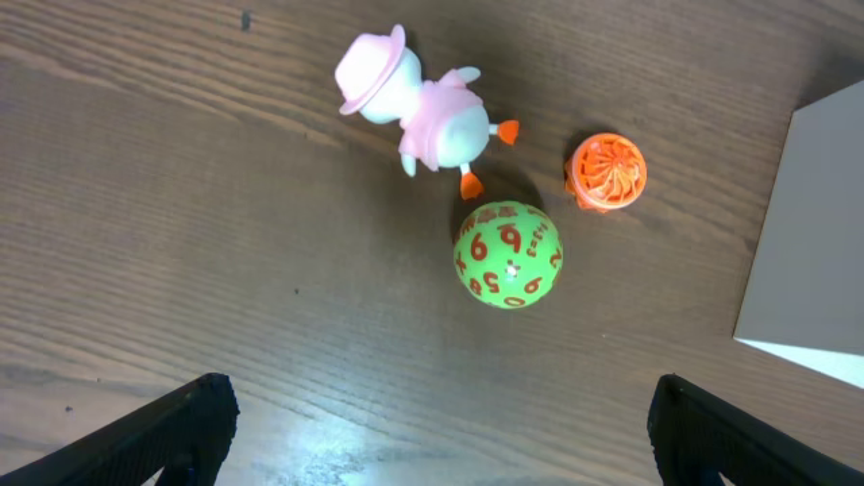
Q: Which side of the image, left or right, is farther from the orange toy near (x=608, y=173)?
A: left
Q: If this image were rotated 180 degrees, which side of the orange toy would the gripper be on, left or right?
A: right
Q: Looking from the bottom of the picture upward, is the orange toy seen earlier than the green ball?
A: no
